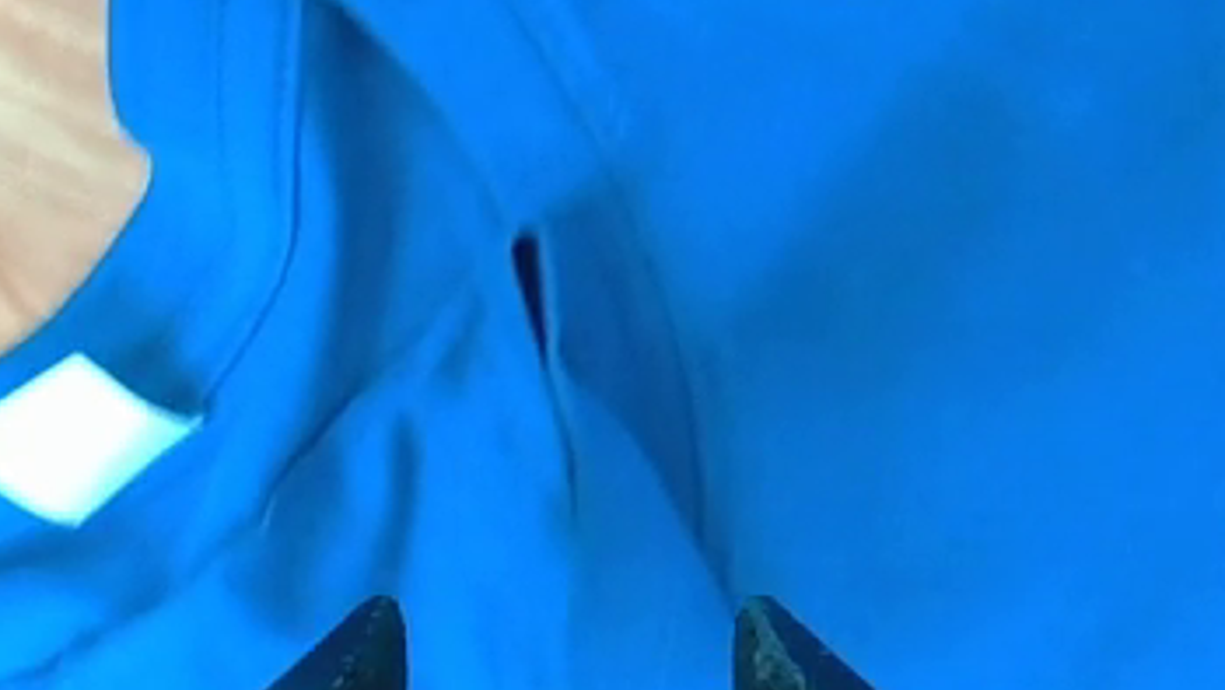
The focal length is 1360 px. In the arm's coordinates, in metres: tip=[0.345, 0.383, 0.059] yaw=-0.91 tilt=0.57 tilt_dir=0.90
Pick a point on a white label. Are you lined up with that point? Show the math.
White label: at (71, 446)
Spot straight below the gripper: (607, 533)
Offset right in the image ≈ -0.072 m
Offset up in the image ≈ 0.009 m
Image right, in the arm's axes = (cos(yaw), sin(yaw)) = (cos(-0.91), sin(-0.91)) = (0.614, -0.790)
Image up, in the arm's axes = (-sin(yaw), cos(yaw)) = (0.790, 0.614)
Move = offset right · image right + offset up · image up = -0.072 · (0.614, -0.790) + 0.009 · (0.790, 0.614) = (-0.037, 0.062) m
Target = tip + move = (0.345, 0.383) + (-0.037, 0.062) = (0.308, 0.445) m
Distance to move = √((-0.037)² + 0.062²) = 0.072 m
Lined up (within 0.02 m)? 0.072 ≥ 0.02, so no
